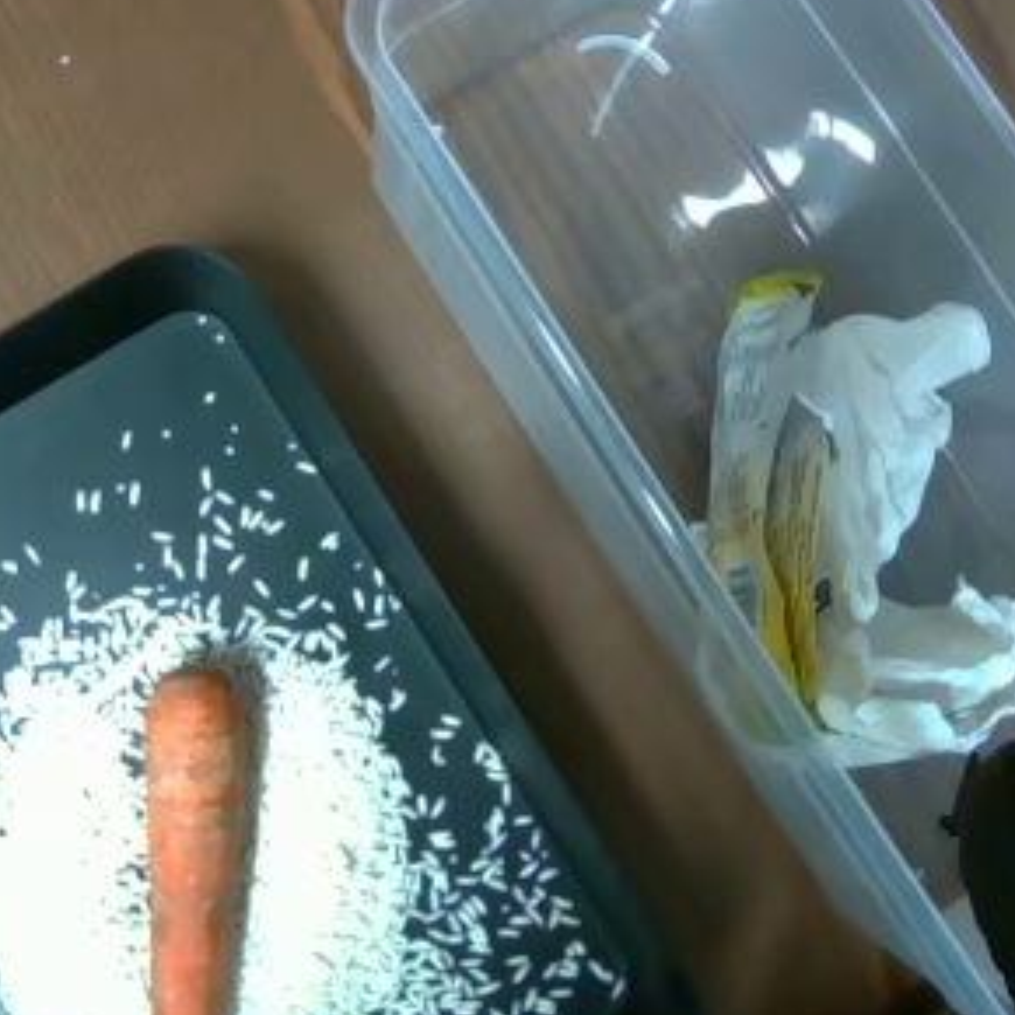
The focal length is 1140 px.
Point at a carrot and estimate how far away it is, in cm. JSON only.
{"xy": [197, 754], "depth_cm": 31.1}
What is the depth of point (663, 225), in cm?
37.2
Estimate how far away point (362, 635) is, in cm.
34.3
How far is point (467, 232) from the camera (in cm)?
26.5
